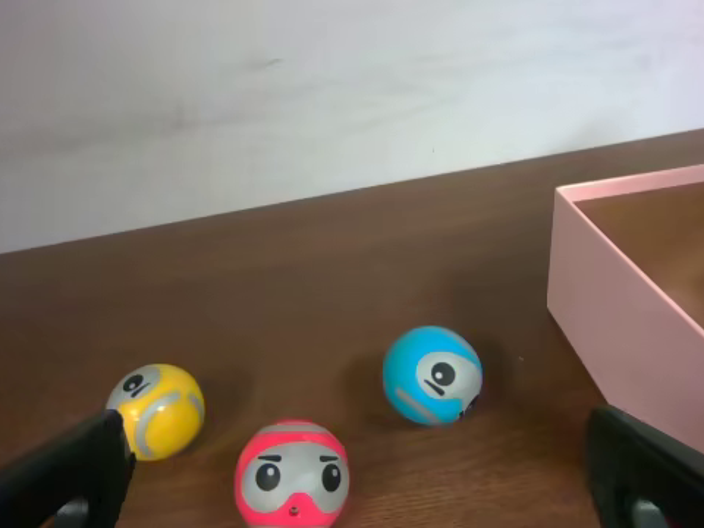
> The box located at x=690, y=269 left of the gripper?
No.
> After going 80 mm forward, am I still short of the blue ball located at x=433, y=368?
Yes.
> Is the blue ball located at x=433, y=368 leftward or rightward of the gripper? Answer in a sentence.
I'd say right.
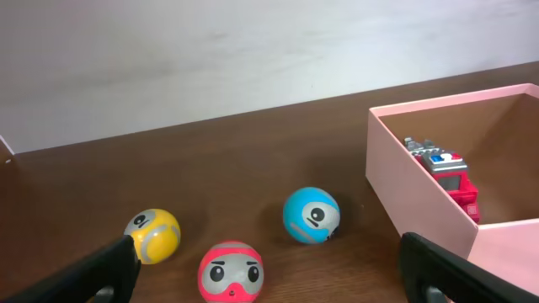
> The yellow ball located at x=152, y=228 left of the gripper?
Yes.
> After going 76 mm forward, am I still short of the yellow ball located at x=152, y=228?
Yes.
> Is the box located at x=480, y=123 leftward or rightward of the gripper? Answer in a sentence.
I'd say right.
